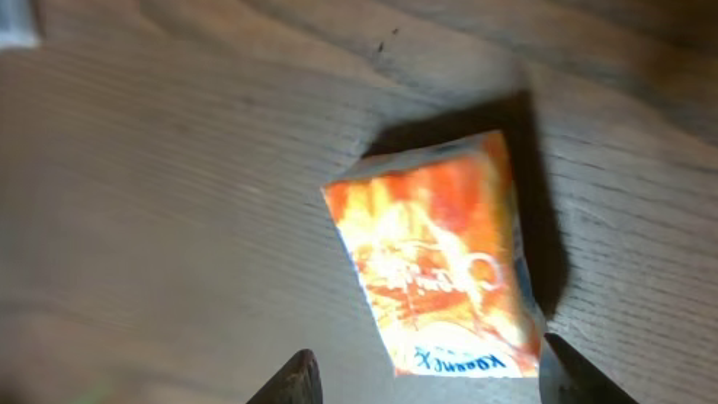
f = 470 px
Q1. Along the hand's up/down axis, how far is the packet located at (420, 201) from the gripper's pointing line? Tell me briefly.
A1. Jog 2.0 centimetres up.

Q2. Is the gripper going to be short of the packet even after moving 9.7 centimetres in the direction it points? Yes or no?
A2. No.

